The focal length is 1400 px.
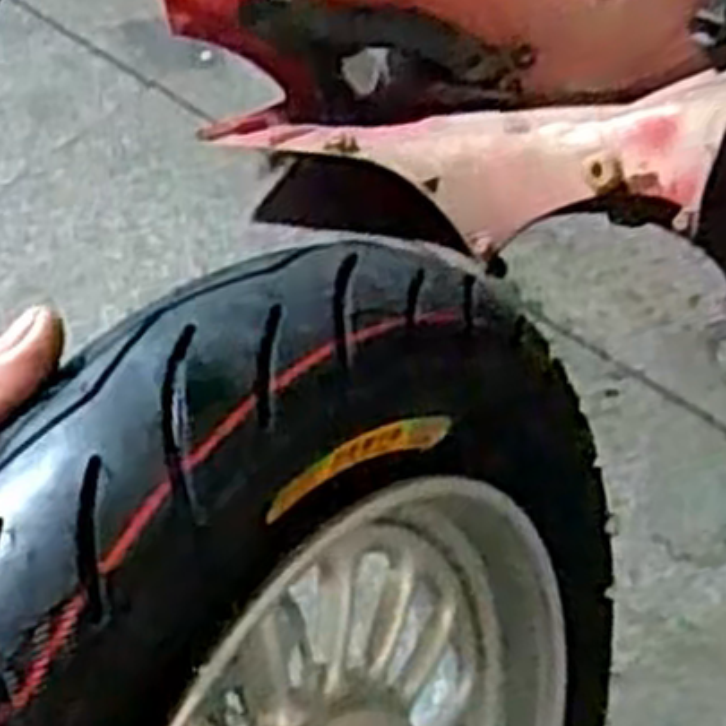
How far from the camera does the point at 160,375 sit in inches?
13.92

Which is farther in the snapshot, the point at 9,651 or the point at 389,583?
the point at 389,583

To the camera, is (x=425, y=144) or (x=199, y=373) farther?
(x=425, y=144)

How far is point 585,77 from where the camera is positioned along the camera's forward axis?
0.93 m

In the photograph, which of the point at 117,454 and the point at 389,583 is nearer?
the point at 117,454

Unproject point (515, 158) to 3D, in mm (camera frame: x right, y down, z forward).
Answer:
(97, -130, 893)

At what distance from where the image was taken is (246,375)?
1.184 ft

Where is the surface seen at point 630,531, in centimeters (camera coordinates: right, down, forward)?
(14.1, 8.9, 75.3)

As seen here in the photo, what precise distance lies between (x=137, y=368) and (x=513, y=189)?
56.5 centimetres

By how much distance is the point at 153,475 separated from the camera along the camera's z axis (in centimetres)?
33.7

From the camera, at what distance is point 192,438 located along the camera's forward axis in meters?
0.35

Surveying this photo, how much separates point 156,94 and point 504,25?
253 millimetres

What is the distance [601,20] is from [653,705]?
1.442 ft

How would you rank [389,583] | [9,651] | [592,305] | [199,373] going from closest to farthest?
[9,651], [199,373], [389,583], [592,305]

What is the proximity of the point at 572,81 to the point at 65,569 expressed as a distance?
686 mm

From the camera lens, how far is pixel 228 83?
985 millimetres

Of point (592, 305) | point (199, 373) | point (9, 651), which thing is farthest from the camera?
point (592, 305)

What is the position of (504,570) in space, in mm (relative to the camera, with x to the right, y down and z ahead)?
(50, 74, 504)

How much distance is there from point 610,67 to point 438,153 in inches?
5.40

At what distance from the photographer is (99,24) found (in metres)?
1.03

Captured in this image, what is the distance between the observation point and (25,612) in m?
0.32

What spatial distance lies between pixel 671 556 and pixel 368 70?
0.37 meters

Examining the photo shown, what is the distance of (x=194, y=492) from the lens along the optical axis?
0.34 meters
